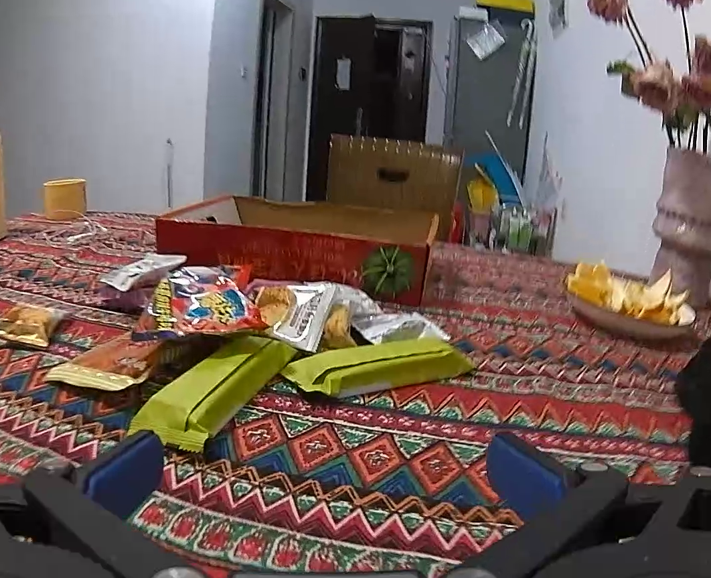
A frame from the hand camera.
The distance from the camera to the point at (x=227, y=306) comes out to 38 centimetres.
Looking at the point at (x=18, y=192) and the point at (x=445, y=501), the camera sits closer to the point at (x=445, y=501).
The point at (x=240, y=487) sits 25 centimetres from the camera.
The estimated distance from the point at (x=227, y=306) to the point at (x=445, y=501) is 22 centimetres.
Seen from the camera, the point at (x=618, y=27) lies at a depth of 128 centimetres.
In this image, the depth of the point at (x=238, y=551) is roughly 20 centimetres.
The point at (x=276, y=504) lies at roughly 24 centimetres from the camera.
